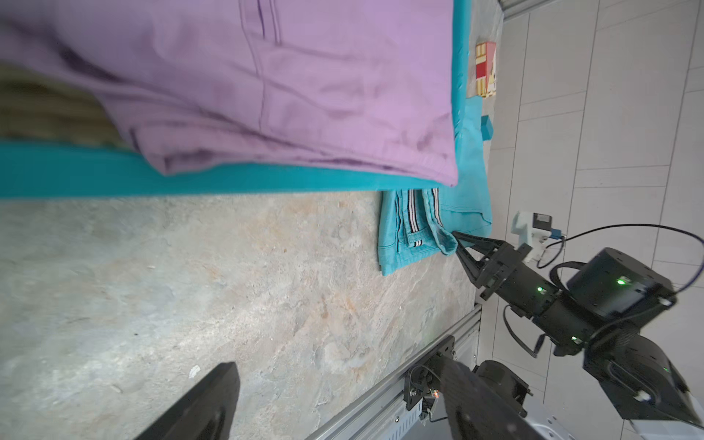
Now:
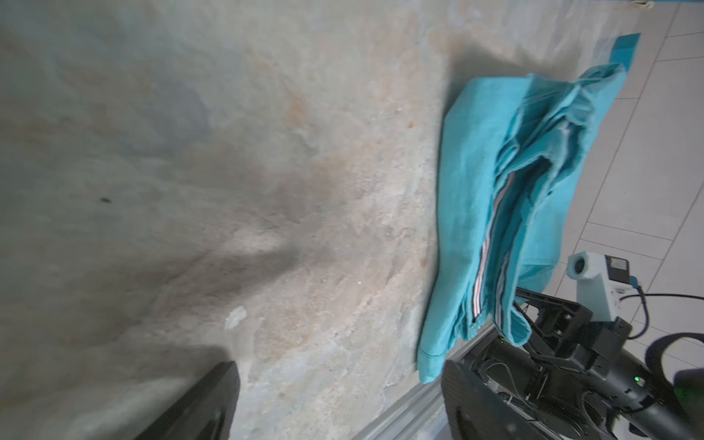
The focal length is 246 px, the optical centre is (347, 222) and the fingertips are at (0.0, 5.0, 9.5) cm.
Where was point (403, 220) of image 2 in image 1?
[296, 297]
